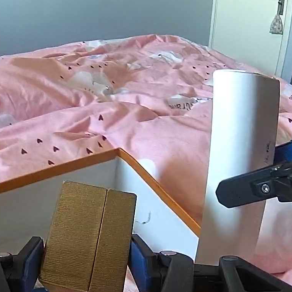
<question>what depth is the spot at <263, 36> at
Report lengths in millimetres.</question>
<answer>About 2125 millimetres</answer>
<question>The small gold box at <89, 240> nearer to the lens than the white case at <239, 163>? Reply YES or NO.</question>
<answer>YES</answer>
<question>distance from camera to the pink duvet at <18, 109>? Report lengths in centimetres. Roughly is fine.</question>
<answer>About 62 centimetres</answer>
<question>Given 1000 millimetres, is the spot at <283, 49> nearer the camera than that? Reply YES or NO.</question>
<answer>NO</answer>
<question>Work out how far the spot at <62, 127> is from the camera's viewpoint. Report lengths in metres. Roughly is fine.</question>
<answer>About 0.59 metres</answer>
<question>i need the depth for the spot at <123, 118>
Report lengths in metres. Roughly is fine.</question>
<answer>About 0.62 metres</answer>
